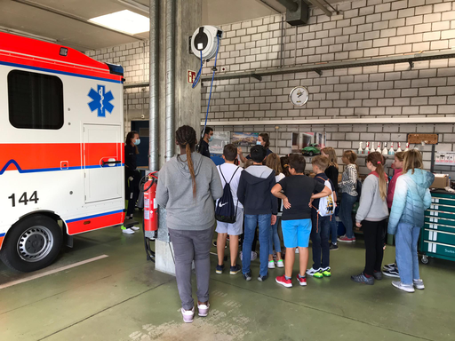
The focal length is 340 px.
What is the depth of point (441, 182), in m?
4.973
